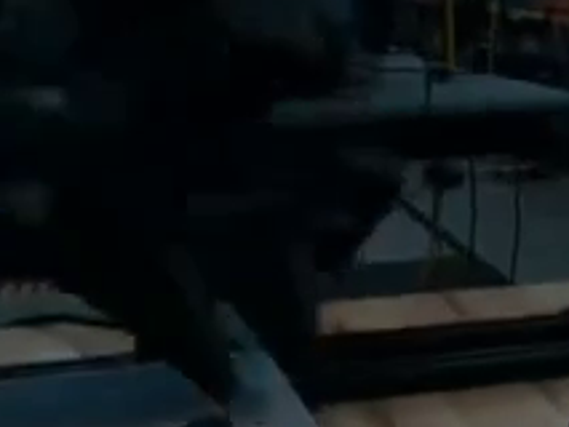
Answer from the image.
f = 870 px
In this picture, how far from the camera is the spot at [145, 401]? 53.0 cm
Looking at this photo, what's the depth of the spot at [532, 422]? 57.0 cm
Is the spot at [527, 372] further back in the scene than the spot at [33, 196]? yes
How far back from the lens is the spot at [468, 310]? 73.0 cm
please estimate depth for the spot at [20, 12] 30.5 cm
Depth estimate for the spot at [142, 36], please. 30.4 cm
